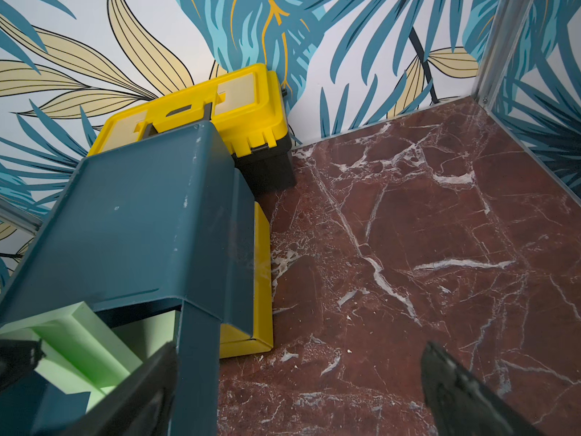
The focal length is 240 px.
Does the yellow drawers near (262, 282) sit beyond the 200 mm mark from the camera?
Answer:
yes
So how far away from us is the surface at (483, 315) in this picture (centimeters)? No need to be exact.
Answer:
About 31 cm.
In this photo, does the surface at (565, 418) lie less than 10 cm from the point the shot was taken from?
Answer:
no
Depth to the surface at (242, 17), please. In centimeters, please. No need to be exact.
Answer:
Roughly 42 cm.
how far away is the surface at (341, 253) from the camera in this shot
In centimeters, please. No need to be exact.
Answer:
Maybe 41 cm.
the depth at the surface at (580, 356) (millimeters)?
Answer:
Close to 266 mm.
